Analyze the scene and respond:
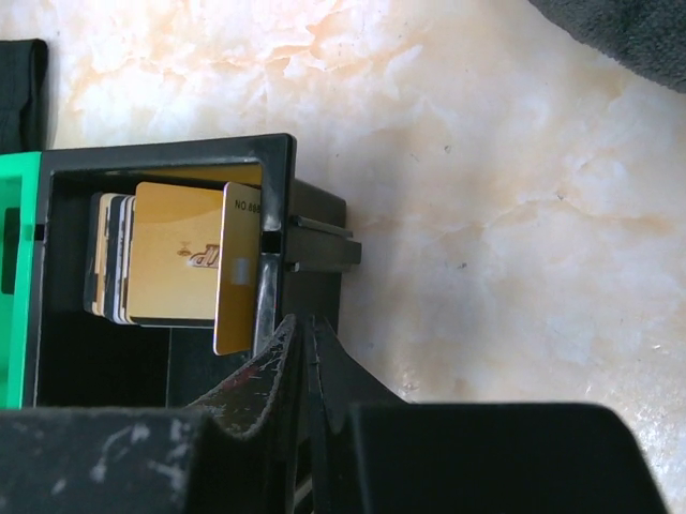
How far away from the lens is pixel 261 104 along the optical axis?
242mm

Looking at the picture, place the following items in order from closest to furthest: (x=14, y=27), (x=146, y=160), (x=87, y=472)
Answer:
(x=87, y=472)
(x=146, y=160)
(x=14, y=27)

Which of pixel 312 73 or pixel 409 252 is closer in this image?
pixel 409 252

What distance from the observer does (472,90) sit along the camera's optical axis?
0.20 m

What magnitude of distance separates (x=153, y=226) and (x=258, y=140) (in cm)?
6.2

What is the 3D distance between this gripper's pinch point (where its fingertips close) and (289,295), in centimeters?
1.3

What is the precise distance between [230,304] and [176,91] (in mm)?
177

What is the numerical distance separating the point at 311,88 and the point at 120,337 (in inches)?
6.08

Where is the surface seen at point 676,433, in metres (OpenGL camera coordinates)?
(0.120, -0.063, -0.171)

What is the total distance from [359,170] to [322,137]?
27 mm

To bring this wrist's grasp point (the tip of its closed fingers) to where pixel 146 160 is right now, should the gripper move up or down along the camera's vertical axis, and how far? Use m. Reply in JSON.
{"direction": "up", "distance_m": 0.057}

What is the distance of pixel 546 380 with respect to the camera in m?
0.19

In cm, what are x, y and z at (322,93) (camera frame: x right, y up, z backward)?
(-1.1, 8.1, -23.0)

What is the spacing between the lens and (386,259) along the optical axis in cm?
21.4

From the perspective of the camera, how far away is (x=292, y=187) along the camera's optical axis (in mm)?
148

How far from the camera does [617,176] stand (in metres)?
0.18

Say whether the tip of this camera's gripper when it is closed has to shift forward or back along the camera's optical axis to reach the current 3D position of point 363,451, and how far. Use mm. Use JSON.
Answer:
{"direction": "back", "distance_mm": 110}

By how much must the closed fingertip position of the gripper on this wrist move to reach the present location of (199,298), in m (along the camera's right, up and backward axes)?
(-0.045, 0.005, -0.034)

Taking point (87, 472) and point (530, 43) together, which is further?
point (530, 43)

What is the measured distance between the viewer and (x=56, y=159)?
183mm

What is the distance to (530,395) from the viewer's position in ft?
0.62

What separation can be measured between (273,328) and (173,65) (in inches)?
7.77

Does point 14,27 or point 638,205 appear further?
point 14,27

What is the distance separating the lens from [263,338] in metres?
0.14

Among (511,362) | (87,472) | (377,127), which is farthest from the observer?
(377,127)

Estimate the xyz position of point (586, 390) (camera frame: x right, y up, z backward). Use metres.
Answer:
(0.094, -0.051, -0.182)

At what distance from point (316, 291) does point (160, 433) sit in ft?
0.50
